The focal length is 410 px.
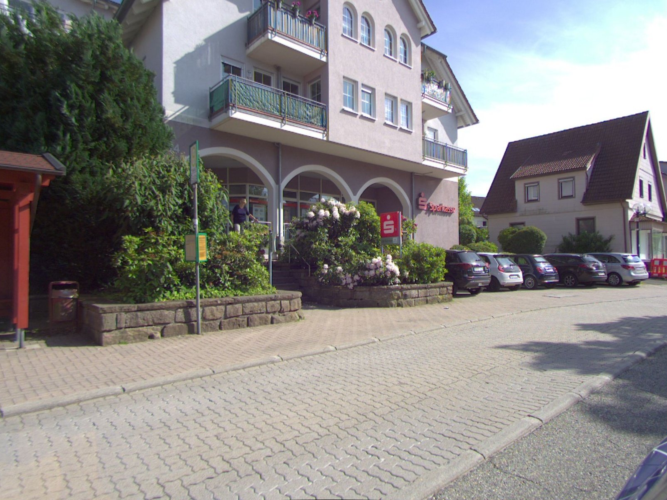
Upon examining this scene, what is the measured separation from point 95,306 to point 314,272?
579 centimetres

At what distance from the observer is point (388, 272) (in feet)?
36.2

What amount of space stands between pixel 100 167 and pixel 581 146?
31618 mm

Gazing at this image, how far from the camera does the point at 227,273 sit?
8312 mm

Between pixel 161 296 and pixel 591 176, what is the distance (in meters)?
28.7

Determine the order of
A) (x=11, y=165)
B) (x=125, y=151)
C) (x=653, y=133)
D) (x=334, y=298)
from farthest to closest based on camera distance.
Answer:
1. (x=653, y=133)
2. (x=334, y=298)
3. (x=125, y=151)
4. (x=11, y=165)

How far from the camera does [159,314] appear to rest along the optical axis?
22.3ft

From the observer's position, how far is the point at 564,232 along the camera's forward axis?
27848 mm

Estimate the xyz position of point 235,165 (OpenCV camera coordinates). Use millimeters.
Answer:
(-4017, -3348, 16938)

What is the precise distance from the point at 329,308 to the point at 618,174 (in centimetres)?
2464

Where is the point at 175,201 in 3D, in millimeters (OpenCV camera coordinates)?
(-2996, -884, 7823)

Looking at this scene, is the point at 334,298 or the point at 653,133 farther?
the point at 653,133

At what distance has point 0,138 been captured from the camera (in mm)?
8162

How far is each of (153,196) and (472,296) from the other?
34.2ft

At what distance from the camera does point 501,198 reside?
3142 cm

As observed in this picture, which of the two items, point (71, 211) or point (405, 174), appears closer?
point (71, 211)

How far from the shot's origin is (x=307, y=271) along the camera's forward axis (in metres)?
12.4

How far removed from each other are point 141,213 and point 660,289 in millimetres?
20024

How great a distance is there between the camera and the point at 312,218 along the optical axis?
38.6ft

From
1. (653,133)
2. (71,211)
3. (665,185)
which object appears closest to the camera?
(71,211)

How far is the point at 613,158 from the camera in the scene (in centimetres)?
2728

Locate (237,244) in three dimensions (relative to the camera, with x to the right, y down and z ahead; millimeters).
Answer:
(-2062, -108, 8881)

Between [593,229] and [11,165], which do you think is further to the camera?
[593,229]
